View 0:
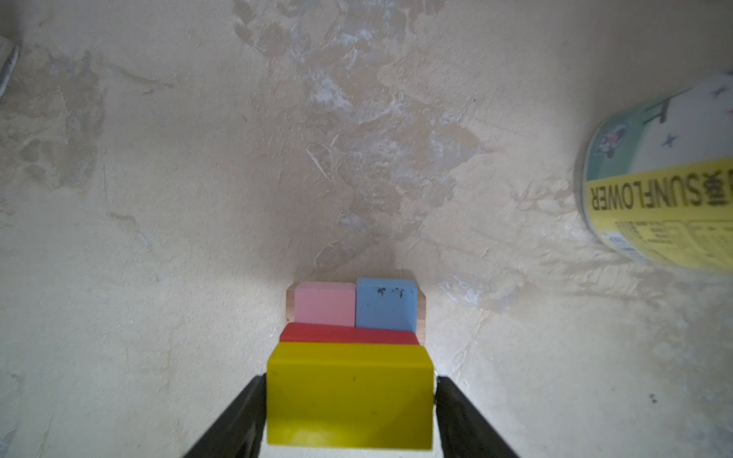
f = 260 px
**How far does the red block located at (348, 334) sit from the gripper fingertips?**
0.8 inches.

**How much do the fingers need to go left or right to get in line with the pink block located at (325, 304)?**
0.5 inches to the left.

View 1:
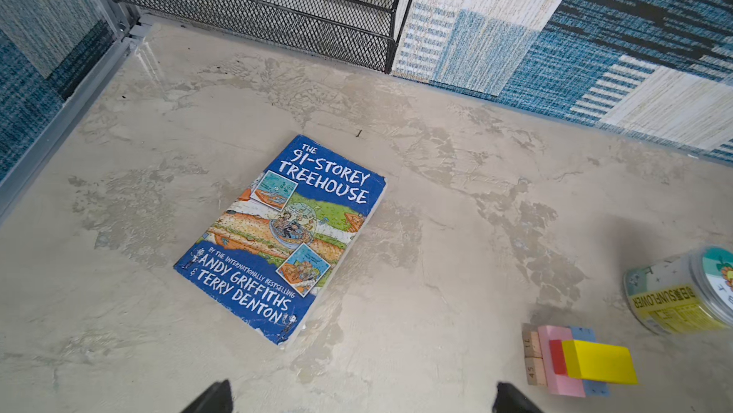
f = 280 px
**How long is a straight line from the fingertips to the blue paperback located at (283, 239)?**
8.3 inches.

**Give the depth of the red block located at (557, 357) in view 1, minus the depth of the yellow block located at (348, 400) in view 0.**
7.3 inches.

